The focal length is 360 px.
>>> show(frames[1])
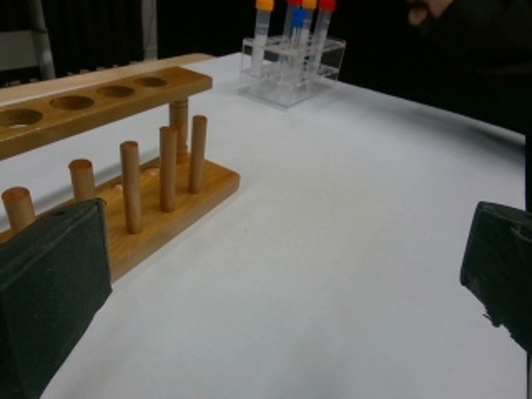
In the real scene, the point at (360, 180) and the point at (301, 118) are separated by 150 millimetres, point to point.
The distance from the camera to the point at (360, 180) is 345 millimetres.
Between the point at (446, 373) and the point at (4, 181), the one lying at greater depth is the point at (4, 181).
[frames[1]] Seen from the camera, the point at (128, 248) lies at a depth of 204 millimetres.
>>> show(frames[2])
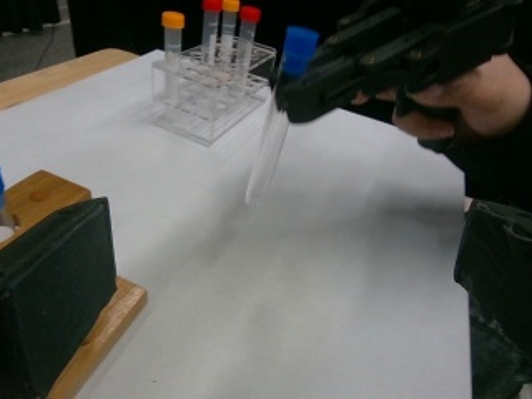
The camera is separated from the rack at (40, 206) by 177 millimetres.
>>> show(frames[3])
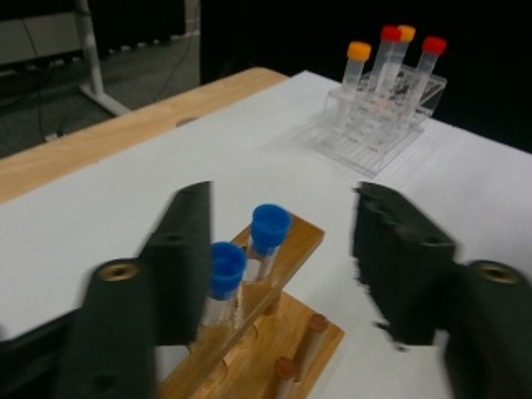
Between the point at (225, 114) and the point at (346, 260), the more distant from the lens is the point at (225, 114).
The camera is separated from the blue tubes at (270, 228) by 148 millimetres.
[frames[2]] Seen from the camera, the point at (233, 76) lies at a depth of 397 millimetres.
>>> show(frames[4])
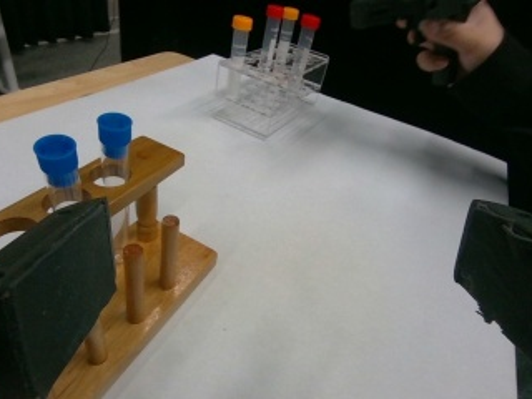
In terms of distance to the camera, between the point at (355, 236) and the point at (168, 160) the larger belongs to the point at (355, 236).
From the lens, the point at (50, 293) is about 62 millimetres away.
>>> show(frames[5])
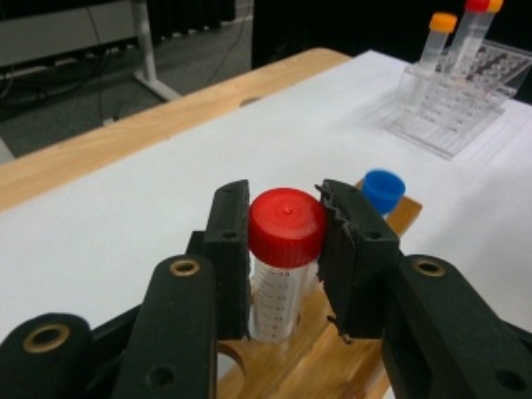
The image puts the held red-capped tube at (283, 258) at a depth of 90 millimetres.
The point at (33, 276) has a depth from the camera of 238 millimetres.
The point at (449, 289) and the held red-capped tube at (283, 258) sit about 38 millimetres from each other.
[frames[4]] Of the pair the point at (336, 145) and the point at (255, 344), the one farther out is the point at (336, 145).
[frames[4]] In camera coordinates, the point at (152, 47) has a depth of 1459 millimetres.
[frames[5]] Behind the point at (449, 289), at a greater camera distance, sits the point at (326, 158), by 301 millimetres.
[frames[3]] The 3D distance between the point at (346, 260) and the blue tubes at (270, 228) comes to 172 millimetres.
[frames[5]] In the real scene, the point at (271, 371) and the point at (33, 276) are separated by 199 millimetres, point to point.
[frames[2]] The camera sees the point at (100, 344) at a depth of 201 millimetres.
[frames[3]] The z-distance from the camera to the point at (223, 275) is 112 millimetres.
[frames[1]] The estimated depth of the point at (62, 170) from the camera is 285 millimetres.
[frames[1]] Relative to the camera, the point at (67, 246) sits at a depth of 68 millimetres.
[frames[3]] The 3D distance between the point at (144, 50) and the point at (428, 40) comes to 2297 millimetres.
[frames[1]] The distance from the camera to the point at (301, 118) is 460 millimetres.
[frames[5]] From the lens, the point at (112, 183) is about 315 millimetres away.
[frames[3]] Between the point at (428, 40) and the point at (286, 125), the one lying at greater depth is the point at (286, 125).
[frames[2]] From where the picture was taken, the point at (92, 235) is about 74 millimetres away.
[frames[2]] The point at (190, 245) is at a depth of 288 millimetres.
